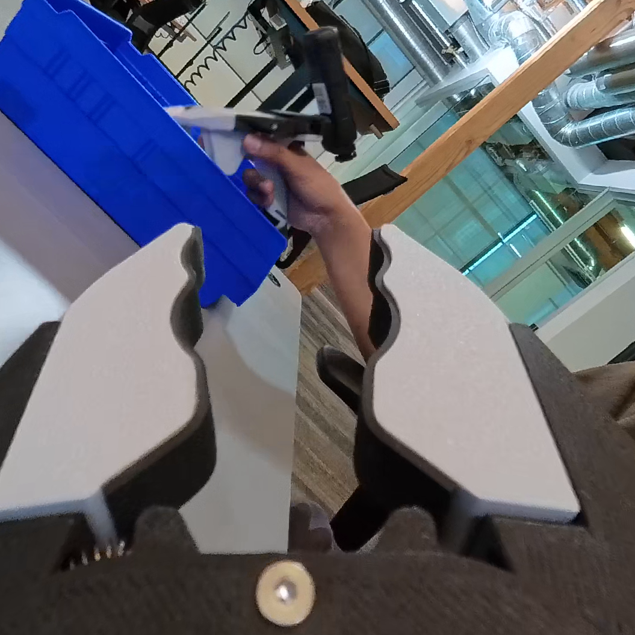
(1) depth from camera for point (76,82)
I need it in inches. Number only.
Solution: 13.9
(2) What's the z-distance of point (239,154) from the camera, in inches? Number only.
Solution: 17.5
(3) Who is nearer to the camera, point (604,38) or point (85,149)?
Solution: point (85,149)
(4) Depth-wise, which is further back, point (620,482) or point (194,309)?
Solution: point (194,309)
